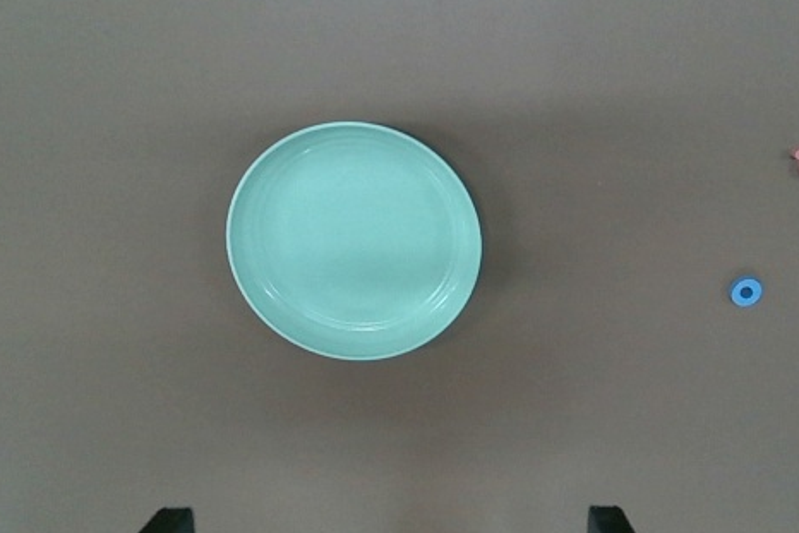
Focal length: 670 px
The estimated width of the green plate is one hundred ninety-seven millimetres.
